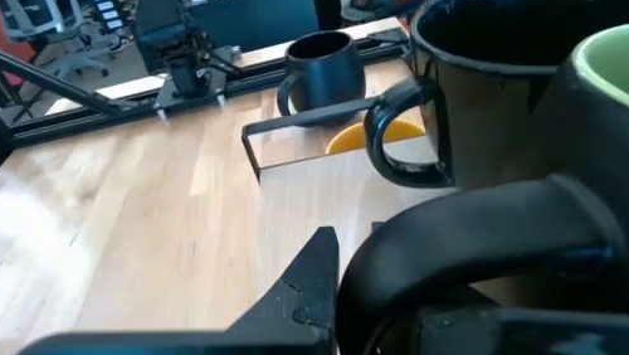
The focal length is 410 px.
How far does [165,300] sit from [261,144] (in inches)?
10.23

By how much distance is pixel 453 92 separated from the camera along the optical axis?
167 mm

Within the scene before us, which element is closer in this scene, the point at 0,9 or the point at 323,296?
the point at 323,296

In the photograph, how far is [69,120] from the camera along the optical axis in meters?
0.751

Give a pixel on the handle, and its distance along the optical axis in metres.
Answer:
[469,268], 0.071 metres

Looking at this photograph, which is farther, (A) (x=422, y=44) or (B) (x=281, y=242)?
(B) (x=281, y=242)

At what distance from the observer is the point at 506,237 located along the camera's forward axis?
2.87 inches

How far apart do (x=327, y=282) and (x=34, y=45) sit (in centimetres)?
489.8

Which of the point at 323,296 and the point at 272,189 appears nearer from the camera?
the point at 323,296

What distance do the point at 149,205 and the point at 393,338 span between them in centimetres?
50.3

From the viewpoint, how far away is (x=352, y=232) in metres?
0.218

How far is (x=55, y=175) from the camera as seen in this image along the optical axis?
0.630 m

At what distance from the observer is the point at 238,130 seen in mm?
627

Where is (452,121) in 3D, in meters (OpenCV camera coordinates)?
(0.059, -0.024, 0.178)

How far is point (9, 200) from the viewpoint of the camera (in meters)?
0.600

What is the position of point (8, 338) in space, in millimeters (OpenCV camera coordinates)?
(-302, 158, 397)

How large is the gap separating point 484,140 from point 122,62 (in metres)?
3.949

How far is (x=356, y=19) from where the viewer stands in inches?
83.25
